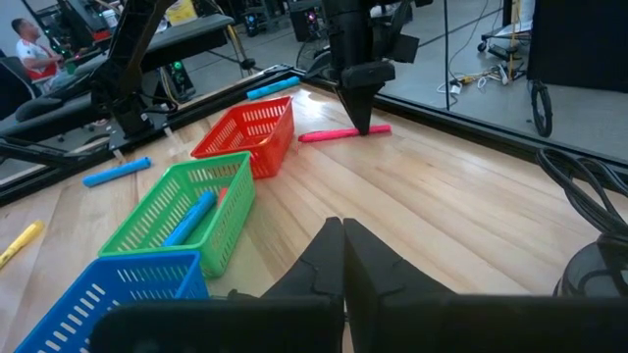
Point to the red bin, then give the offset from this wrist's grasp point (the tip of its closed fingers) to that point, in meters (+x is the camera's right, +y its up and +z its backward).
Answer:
(248, 132), offset (-0.116, 0.096, -0.431)

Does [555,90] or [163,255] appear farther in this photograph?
[555,90]

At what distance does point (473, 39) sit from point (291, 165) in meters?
3.583

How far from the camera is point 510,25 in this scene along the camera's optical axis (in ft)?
9.109

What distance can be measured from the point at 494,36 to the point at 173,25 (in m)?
2.718

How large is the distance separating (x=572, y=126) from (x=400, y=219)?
1863 mm

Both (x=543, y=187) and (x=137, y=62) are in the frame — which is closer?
(x=543, y=187)

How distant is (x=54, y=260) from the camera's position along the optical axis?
405mm

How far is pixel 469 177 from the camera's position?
32.9 centimetres

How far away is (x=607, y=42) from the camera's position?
169.6 cm

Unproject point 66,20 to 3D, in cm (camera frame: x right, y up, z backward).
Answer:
(-261.9, 169.7, -336.5)

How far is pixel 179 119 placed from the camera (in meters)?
0.694

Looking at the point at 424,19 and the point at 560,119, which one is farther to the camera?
the point at 424,19

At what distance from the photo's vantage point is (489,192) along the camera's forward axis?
30.6 centimetres

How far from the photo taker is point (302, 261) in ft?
0.238

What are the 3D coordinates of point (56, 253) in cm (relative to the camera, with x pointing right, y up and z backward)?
(-33.7, -9.9, -41.6)

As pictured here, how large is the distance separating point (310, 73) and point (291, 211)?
0.418 metres

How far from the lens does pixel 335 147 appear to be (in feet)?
1.477
